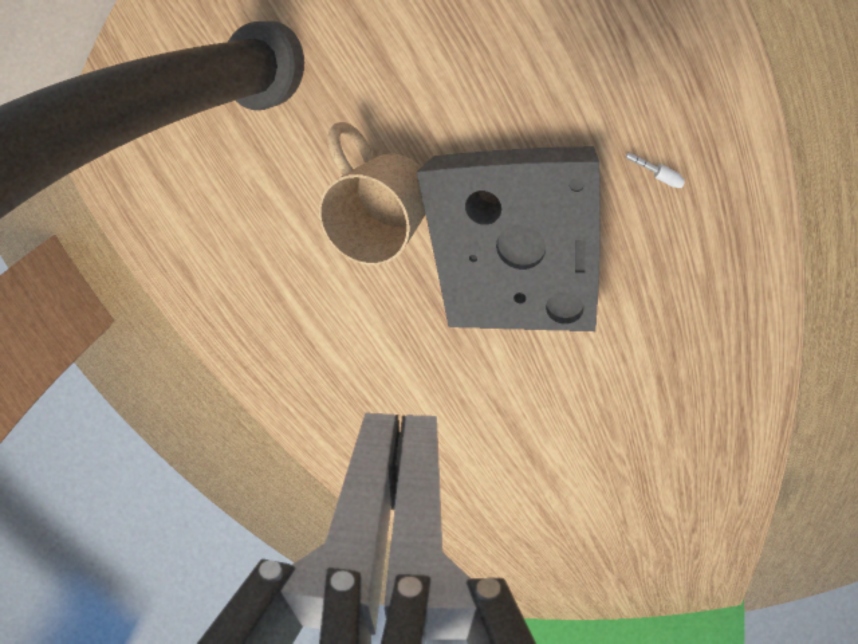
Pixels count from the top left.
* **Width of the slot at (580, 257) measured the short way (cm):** 0.8
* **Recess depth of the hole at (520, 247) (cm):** 0.8
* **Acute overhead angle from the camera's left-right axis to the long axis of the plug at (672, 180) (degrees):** 14
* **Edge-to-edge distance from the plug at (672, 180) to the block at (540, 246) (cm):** 2.5
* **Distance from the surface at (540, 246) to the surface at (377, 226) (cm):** 15.7
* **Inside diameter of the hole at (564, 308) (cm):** 3.3
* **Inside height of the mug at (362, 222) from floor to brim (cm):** 6.7
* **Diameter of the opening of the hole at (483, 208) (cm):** 2.9
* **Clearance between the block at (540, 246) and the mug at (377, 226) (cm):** 0.5
